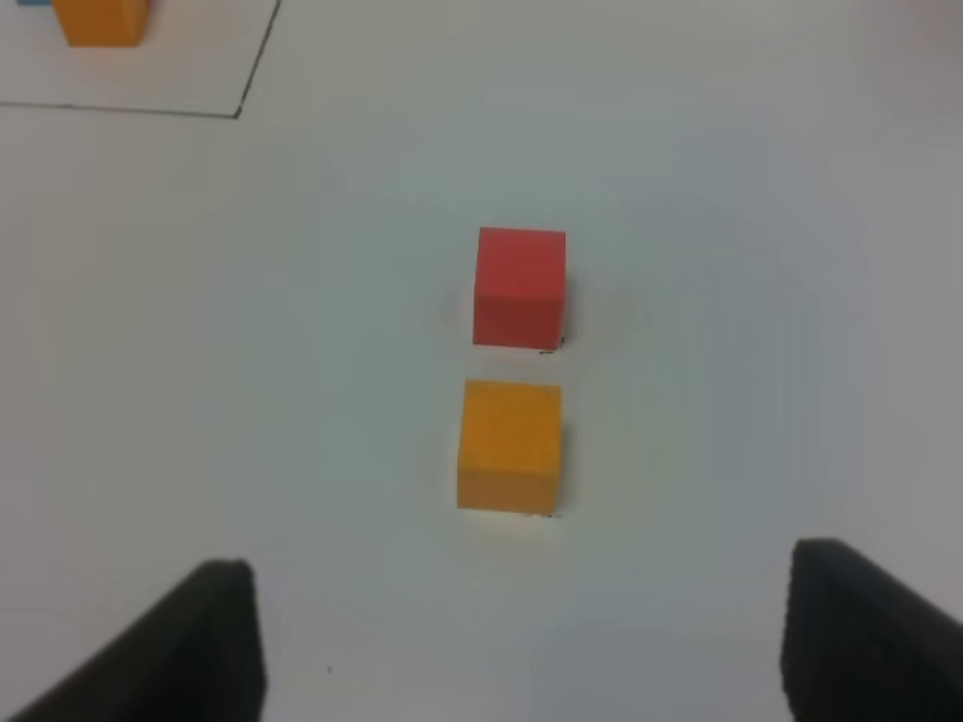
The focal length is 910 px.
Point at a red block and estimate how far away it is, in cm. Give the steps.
Position in the image: (519, 277)
Edge pixels: (515, 347), (525, 230)
Apparent span = √((525 − 515)² + (347 − 230)²) = 117 px
True span ≈ 5.5 cm
Depth = focal length × true span ÷ apparent span = 910 × 5.5 ÷ 117 = 42.8 cm
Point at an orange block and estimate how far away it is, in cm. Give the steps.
Position in the image: (509, 452)
Edge pixels: (505, 510), (516, 384)
Apparent span = √((516 − 505)² + (510 − 384)²) = 126 px
True span ≈ 5.4 cm
Depth = focal length × true span ÷ apparent span = 910 × 5.4 ÷ 126 = 39.0 cm
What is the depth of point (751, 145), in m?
0.526
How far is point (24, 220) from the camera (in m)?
0.476
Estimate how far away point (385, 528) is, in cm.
38.7
